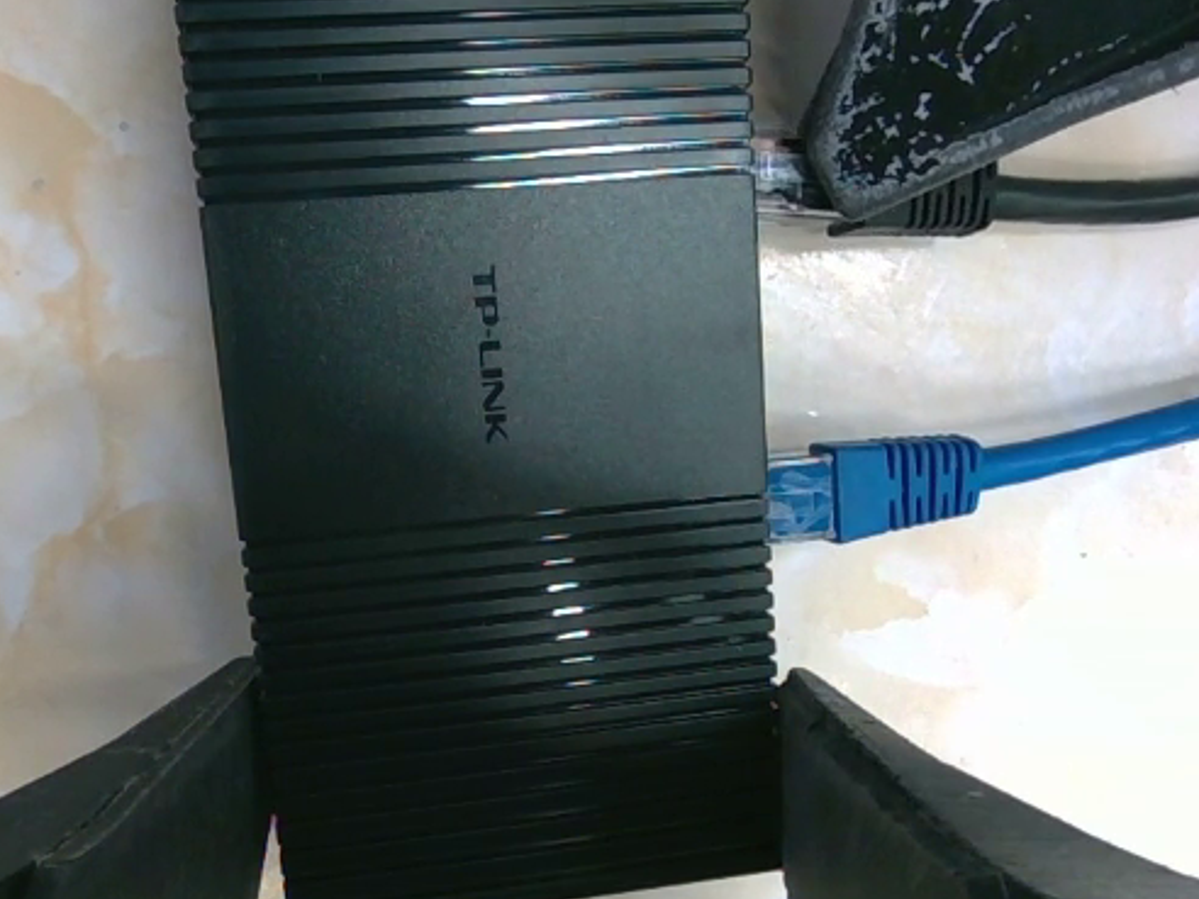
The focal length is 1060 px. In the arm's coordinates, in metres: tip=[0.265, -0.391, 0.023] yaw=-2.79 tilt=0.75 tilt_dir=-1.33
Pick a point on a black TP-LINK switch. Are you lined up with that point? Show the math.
Black TP-LINK switch: pixel (469, 135)
Spot straight below the gripper: (519, 697)
Error right in the picture ≈ -0.008 m
Error up in the picture ≈ 0.071 m
Picture right, in the arm's axes = (cos(yaw), sin(yaw)) = (cos(-2.79), sin(-2.79)) = (-0.939, -0.344)
Picture up, in the arm's axes = (-sin(yaw), cos(yaw)) = (0.344, -0.939)
Move = error right × picture right + error up × picture up = -0.008 × (-0.939, -0.344) + 0.071 × (0.344, -0.939) = (0.032, -0.064) m
Goal = tip + move = (0.265, -0.391) + (0.032, -0.064) = (0.297, -0.455) m
Distance to move = √(0.032² + (-0.064)²) = 0.072 m
Lined up (within 0.02 m)? 0.072 ≥ 0.02, so no
